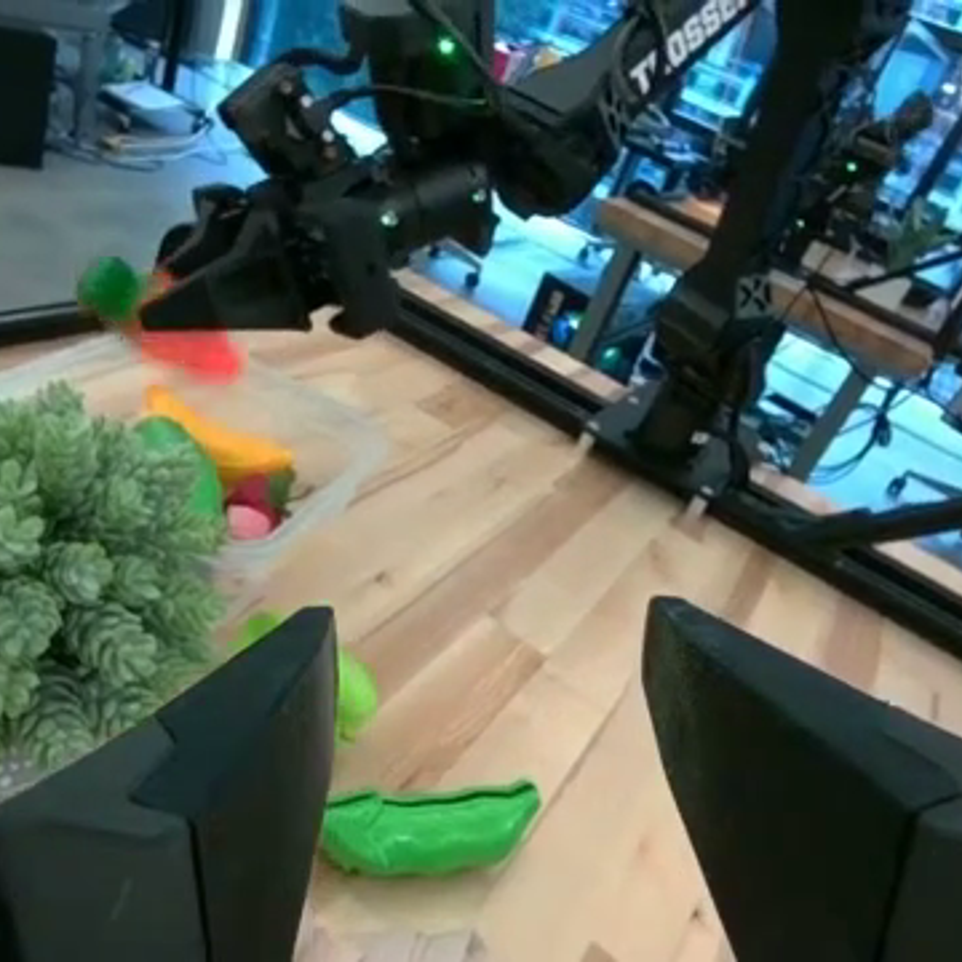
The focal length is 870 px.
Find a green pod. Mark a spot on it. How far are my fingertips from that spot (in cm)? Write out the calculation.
Where the fingertips would meet: at (487, 641), depth ≈ 11.0 cm
Green pod: at (442, 832), depth ≈ 33.6 cm
Ahead = object depth - fingertip depth = 33.6 - 11.0 = 22.6 cm
Right of the fingertips ≈ 0.3 cm
Down from the fingertips ≈ 11.4 cm
Total distance = sqrt(ahead^2 + right^2 + down^2) = sqrt(22.6^2 + 0.3^2 + 11.4^2) = 25.3 cm
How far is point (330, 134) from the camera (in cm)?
42.2
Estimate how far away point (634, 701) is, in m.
0.485
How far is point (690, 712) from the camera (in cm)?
9.0
